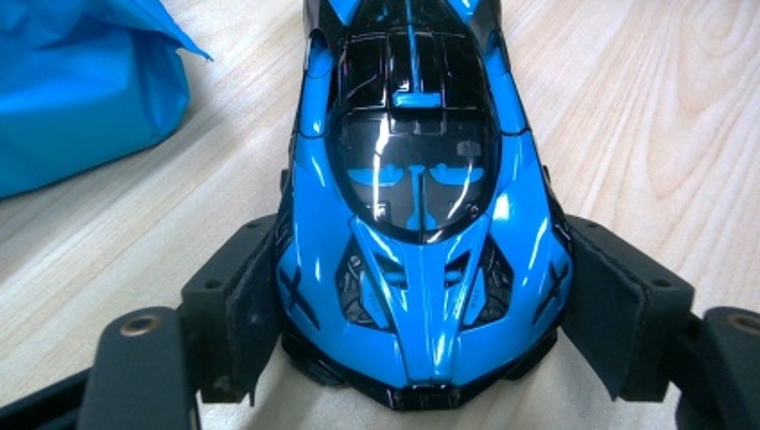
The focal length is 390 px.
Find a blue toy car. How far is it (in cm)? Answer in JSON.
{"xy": [423, 269], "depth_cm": 7.7}
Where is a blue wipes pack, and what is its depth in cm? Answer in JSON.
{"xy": [95, 94], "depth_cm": 10.5}
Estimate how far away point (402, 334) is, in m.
0.073
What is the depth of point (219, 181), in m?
0.123
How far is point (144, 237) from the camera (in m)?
0.113
